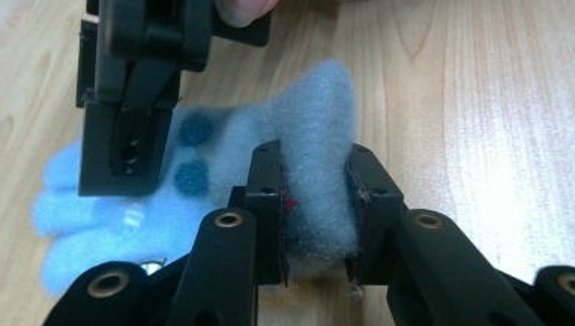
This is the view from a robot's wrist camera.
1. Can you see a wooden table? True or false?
true
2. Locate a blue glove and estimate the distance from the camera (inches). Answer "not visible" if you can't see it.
<209, 197>, 3.9 inches
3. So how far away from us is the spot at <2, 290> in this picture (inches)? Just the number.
5.3
